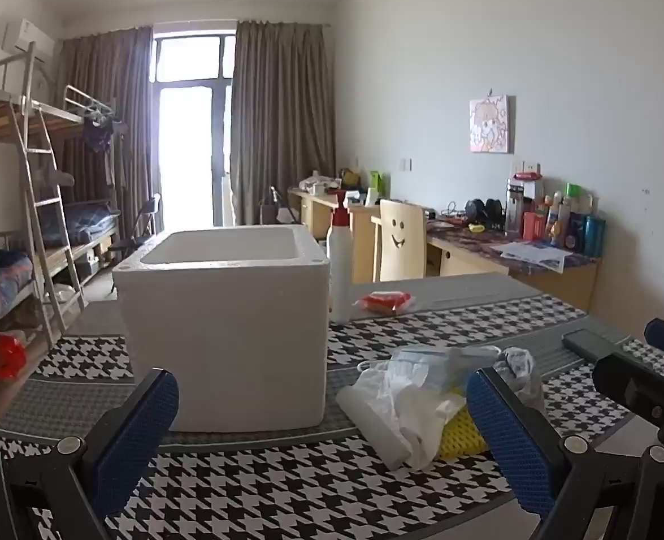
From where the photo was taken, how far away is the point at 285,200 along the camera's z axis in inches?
145.19

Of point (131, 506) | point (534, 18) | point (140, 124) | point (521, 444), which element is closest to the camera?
point (521, 444)

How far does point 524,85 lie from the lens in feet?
4.13

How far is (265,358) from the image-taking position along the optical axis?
0.877ft

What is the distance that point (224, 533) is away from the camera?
180mm

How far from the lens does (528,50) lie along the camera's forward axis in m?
1.17

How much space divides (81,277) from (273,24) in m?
3.37

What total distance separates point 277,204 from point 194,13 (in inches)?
98.68

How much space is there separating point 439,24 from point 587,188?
4.664ft

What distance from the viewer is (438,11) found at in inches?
66.73

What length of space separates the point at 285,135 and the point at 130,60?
2.03m

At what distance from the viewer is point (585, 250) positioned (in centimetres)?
104.5

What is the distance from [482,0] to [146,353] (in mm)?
2096

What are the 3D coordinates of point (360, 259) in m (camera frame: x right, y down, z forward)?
(0.167, -0.063, 2.052)

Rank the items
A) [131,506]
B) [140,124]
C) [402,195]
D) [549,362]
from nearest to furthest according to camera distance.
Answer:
1. [131,506]
2. [549,362]
3. [402,195]
4. [140,124]

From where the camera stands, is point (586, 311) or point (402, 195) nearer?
point (586, 311)

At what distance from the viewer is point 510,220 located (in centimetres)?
129.8

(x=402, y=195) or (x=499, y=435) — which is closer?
(x=499, y=435)

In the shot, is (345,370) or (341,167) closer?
(345,370)

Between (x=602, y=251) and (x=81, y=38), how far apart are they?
4.90m

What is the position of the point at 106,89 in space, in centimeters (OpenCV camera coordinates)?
(-244.8, -198.4, 283.2)

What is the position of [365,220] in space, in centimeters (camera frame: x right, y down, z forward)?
(19.5, -28.4, 197.6)

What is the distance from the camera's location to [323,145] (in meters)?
3.79
